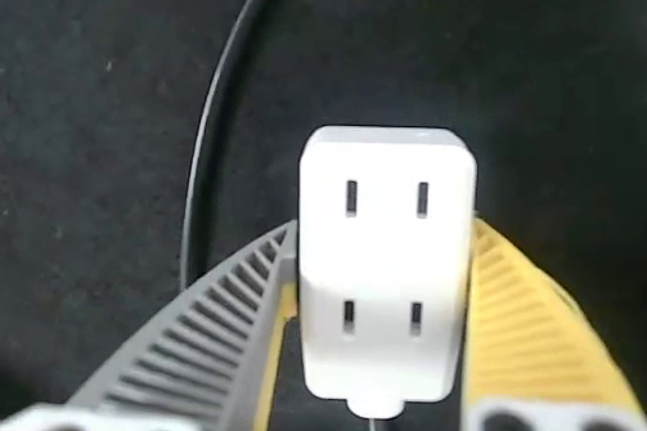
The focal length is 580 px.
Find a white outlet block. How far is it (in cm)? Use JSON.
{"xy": [387, 284], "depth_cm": 11.0}
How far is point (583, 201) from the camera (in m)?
0.13
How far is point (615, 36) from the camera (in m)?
0.12
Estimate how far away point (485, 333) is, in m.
0.10
